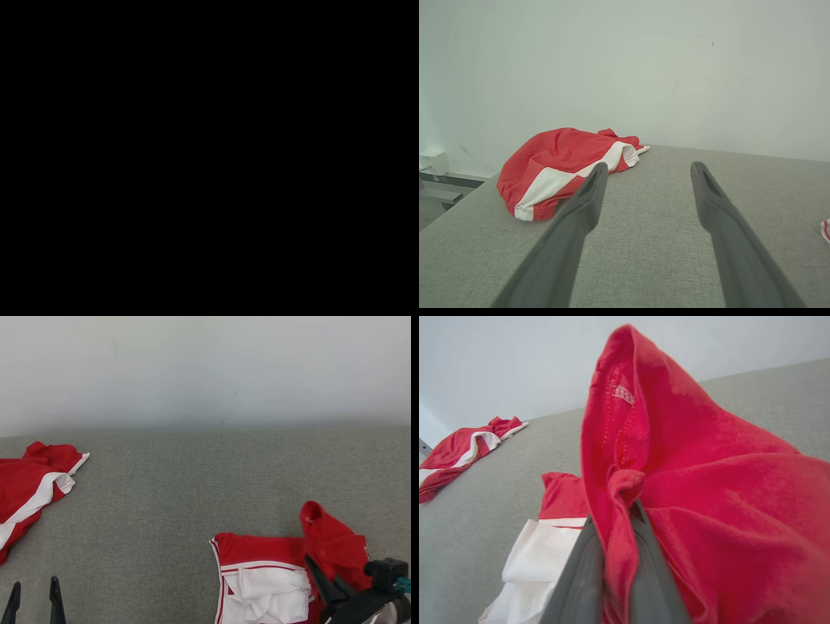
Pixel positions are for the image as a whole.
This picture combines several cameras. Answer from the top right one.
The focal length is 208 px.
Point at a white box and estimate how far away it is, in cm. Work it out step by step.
Position in the image: (434, 160)
Edge pixels: (429, 149), (439, 175)
Apparent span = √((439 − 429)² + (175 − 149)²) = 28 px
Real span ≈ 11.1 cm
Depth = focal length × real span / apparent span = 208 × 11.1 / 28 = 82.5 cm
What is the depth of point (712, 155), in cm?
46.1
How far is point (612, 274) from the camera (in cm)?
21.1
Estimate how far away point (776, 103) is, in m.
0.599
